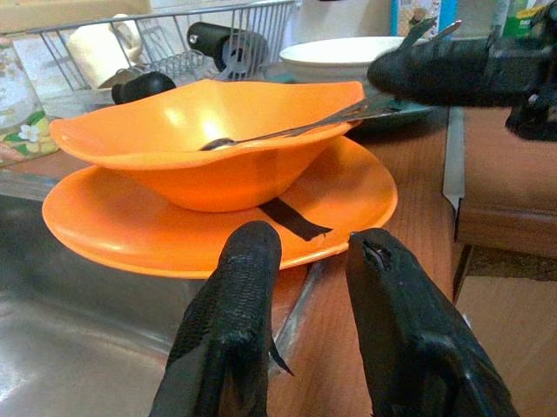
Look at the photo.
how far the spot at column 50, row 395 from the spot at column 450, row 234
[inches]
approx 14.4 inches
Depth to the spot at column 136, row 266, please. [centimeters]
I'd say 16.5 centimeters.
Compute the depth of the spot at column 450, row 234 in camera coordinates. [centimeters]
The spot at column 450, row 234 sits about 21.1 centimeters away.
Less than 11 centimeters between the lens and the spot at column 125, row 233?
No
